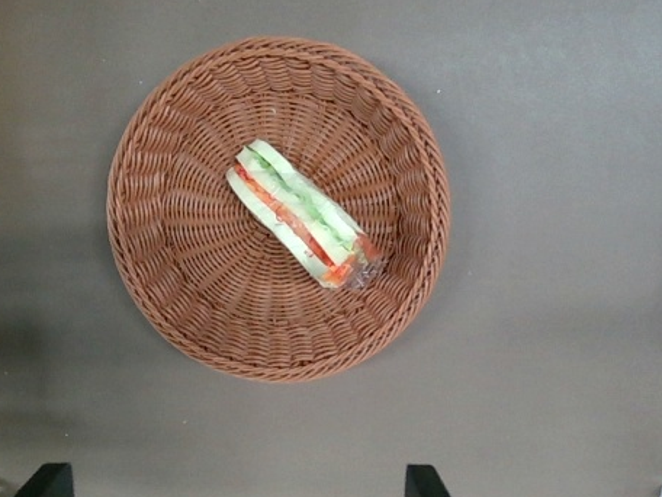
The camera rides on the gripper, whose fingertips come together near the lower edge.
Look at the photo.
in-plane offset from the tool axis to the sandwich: right 0.03 meters; up 0.06 meters
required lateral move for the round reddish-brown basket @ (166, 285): left
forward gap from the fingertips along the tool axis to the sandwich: 0.28 meters
